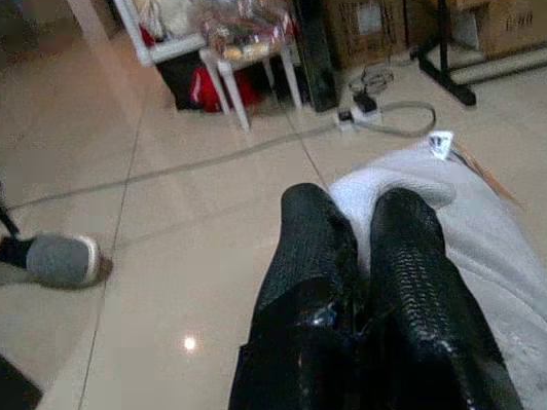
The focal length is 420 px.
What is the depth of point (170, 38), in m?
1.546
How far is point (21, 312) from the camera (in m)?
0.957
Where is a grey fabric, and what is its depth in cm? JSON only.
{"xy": [57, 259], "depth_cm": 94.0}
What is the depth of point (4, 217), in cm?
117.8
